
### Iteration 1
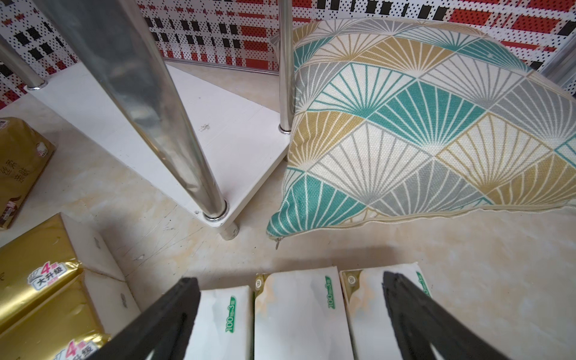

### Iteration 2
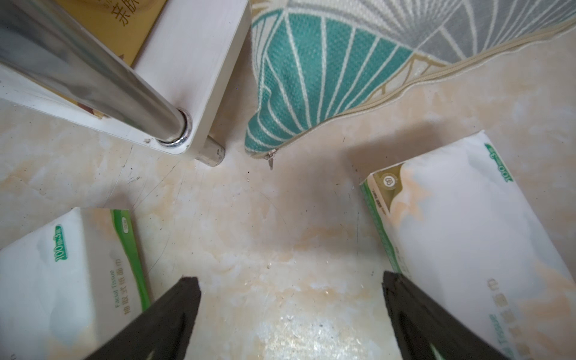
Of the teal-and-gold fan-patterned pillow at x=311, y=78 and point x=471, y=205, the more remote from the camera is point x=471, y=205.
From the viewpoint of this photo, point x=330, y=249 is 19 centimeters away.
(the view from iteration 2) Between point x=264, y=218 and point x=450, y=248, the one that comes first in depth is point x=450, y=248.
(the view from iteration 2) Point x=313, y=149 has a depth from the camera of 21 centimeters.
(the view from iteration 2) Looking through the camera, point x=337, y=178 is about 20 centimeters away.
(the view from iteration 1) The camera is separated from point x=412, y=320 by 8 centimeters.
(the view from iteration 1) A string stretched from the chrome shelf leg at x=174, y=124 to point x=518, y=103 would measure 32 centimeters.
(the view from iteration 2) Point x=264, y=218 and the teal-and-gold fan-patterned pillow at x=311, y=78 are 14 centimeters apart.
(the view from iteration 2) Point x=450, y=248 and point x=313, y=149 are 13 centimeters apart.
